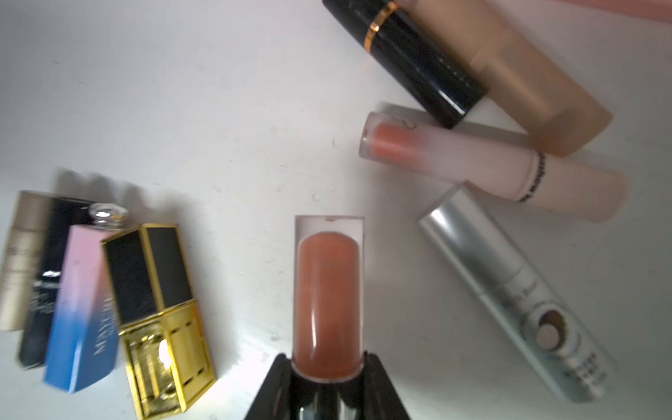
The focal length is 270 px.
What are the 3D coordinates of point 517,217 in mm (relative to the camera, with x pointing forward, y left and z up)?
(117, -75, -3)

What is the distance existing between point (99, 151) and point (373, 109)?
14.6cm

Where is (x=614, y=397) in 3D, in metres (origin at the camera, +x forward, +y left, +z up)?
(0.109, -0.106, -0.067)

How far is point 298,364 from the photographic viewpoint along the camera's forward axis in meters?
0.08

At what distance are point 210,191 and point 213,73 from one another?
0.06 metres

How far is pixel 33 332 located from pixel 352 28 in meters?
0.20

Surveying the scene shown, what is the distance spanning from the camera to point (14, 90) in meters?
0.15

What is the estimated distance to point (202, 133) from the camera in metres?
0.14

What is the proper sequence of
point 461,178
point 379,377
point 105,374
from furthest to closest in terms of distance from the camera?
point 105,374 → point 461,178 → point 379,377

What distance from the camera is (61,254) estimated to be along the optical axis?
0.12m

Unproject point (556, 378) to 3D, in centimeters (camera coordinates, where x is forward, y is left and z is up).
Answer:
(9.5, -7.4, -5.3)

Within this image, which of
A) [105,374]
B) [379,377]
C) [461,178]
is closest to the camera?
[379,377]

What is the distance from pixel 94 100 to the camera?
0.14 meters

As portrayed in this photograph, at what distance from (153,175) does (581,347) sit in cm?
18.9

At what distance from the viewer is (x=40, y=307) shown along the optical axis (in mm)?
122

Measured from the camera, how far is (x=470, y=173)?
10.6cm

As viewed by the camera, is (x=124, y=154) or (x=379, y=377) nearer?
(x=379, y=377)

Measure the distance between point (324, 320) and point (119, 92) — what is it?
0.16 metres

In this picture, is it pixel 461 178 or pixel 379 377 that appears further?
pixel 461 178

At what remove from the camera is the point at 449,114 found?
10.9cm

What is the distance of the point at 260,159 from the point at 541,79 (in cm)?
11.6

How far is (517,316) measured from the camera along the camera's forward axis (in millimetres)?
96

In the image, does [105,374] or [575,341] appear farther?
[105,374]
